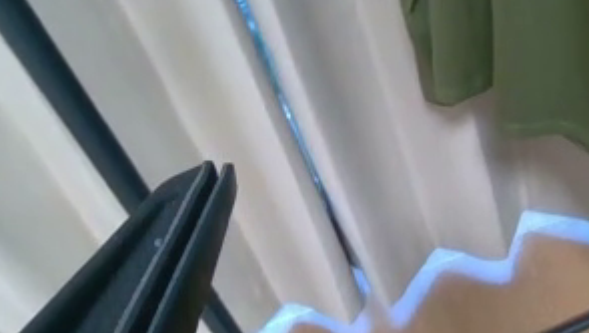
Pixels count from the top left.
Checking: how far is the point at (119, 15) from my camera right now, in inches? Approximately 29.2 in.
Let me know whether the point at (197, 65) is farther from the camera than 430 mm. yes
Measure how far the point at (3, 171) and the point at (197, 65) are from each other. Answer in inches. Estimated: 10.1 in.
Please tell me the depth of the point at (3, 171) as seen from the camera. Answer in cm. 81.2 cm or so.
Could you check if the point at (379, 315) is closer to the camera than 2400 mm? yes
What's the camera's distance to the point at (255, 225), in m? Looks like 0.922 m.
